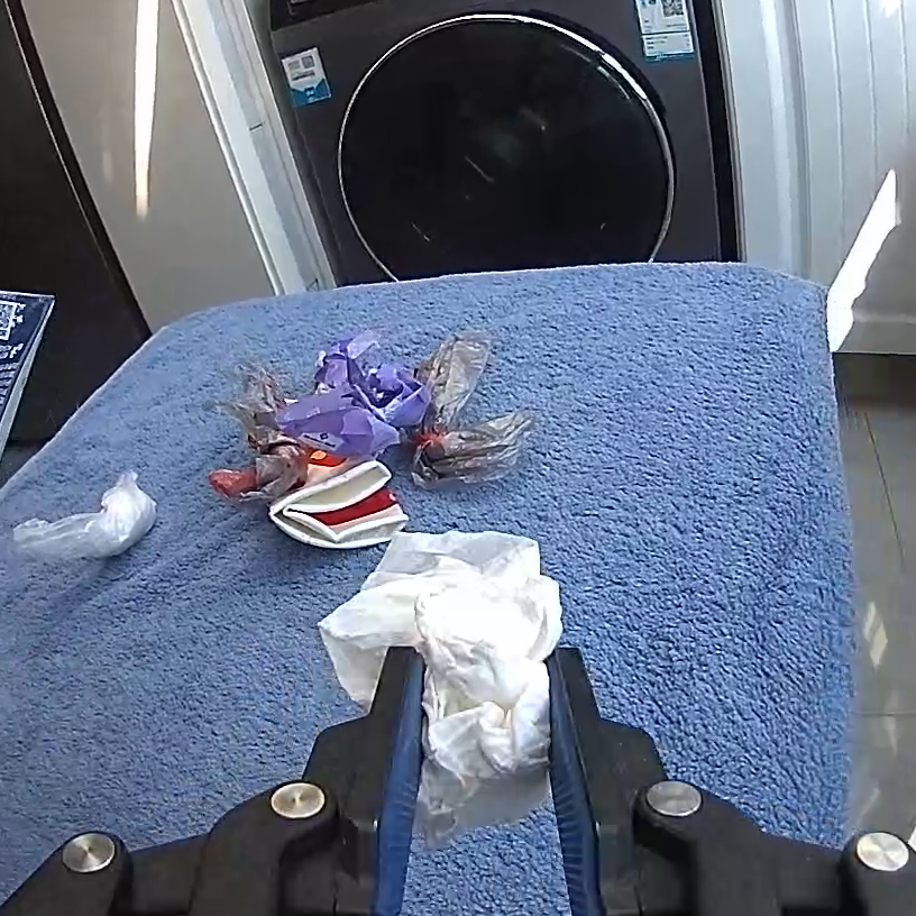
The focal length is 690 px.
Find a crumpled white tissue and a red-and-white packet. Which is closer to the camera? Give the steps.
Crumpled white tissue: pixel (483, 646), depth ~ 11.0 cm
Red-and-white packet: pixel (342, 516), depth ~ 33.3 cm
Depths: 11.0 < 33.3
Answer: crumpled white tissue
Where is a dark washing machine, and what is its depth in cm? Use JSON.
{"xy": [505, 107], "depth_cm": 80.6}
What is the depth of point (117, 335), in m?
1.260
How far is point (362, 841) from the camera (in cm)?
7.3
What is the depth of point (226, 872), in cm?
6.2
